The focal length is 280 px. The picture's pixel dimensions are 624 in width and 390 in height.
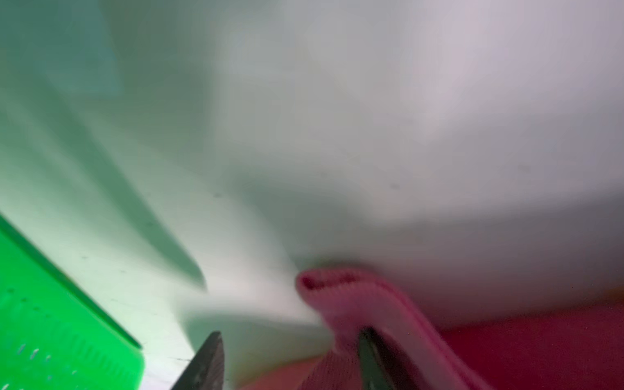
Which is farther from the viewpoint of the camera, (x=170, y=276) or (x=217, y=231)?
(x=170, y=276)

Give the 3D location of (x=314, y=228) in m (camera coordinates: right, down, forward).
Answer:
(0.000, 0.008, 0.070)

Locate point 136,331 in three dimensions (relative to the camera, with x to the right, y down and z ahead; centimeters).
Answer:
(-11.6, 8.3, 17.4)

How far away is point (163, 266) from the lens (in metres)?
0.102

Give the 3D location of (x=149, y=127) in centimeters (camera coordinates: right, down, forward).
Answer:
(-3.6, -1.4, 5.6)

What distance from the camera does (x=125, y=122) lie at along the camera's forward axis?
56mm

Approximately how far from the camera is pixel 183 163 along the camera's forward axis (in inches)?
2.44

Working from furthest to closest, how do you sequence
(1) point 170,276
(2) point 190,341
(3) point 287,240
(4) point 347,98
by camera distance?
(2) point 190,341 → (1) point 170,276 → (3) point 287,240 → (4) point 347,98

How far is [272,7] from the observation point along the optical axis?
0.038 meters

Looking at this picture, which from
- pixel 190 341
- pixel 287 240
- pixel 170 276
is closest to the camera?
pixel 287 240

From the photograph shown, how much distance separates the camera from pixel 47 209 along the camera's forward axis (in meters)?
0.089

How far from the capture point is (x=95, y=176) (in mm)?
71

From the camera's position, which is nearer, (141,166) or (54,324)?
(141,166)

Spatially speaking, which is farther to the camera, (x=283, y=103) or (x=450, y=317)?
(x=450, y=317)

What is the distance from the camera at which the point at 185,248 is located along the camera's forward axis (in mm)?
89

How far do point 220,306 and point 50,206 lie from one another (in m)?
0.072

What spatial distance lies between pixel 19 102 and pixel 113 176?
25 millimetres

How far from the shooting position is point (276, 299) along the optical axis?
101mm

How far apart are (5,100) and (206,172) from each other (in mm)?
52

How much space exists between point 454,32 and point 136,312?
17.9 centimetres

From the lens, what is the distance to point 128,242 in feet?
0.309

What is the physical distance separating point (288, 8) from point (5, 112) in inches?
3.04

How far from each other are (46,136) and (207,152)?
46 mm
